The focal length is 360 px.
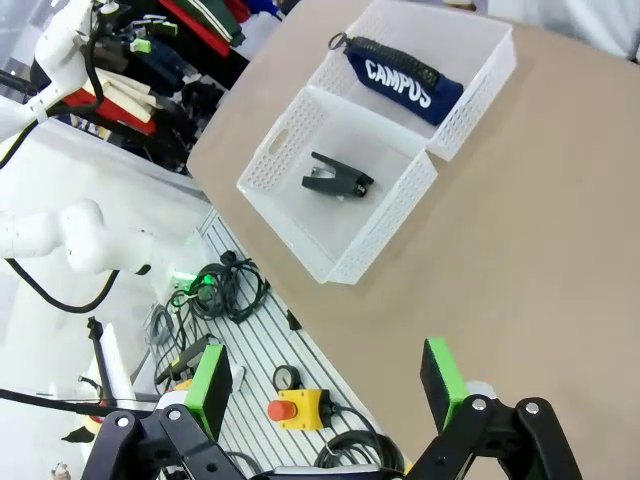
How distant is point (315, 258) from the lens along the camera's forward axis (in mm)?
510

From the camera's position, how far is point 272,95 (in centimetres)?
78.5

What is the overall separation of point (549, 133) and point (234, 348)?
76.9 cm

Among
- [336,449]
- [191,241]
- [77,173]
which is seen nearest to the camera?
[336,449]

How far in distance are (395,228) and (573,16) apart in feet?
1.610

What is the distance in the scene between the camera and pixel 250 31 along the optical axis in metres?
2.358

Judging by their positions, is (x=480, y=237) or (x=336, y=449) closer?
(x=480, y=237)

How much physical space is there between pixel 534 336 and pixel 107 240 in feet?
2.814

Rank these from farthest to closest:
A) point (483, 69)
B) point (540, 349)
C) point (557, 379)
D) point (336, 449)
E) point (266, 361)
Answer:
1. point (266, 361)
2. point (336, 449)
3. point (483, 69)
4. point (540, 349)
5. point (557, 379)

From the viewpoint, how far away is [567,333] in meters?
0.315

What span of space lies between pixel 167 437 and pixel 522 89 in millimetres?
532

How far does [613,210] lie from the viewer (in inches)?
12.17

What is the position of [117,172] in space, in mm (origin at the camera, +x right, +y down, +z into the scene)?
(-1072, -393, 1696)

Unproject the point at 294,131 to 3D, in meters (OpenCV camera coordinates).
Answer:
(-0.045, -0.204, 0.622)

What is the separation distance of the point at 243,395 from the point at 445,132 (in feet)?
2.229

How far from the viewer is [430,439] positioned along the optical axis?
0.373 metres

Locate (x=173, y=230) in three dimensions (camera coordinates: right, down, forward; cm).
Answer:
(-85.5, -9.6, 201.0)

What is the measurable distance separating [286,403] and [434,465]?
57.1 cm

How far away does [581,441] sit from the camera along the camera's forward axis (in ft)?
0.873

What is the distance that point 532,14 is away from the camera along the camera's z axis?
1.588 feet

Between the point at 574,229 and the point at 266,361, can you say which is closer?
the point at 574,229

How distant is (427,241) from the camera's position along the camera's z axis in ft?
1.489

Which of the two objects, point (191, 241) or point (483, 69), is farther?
point (191, 241)
